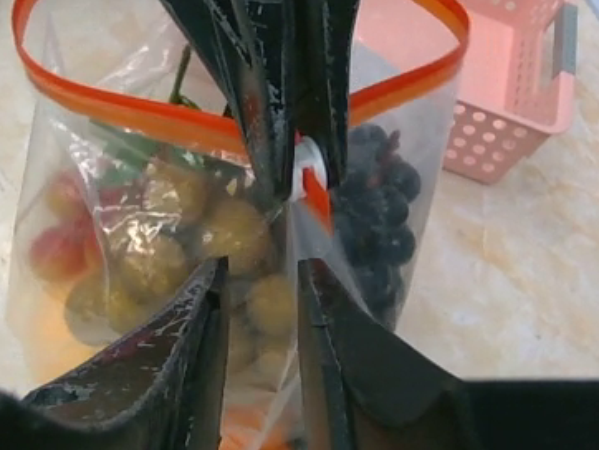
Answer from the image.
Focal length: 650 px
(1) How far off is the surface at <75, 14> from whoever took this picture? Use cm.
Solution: around 48.9 cm
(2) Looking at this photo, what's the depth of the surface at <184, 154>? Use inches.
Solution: around 7.3 in
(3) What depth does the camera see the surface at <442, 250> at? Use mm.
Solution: around 464 mm
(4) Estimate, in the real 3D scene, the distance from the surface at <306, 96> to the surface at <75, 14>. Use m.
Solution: around 0.404 m
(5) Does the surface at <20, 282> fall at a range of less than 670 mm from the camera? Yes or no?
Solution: yes
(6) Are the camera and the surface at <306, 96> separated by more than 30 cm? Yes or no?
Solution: no
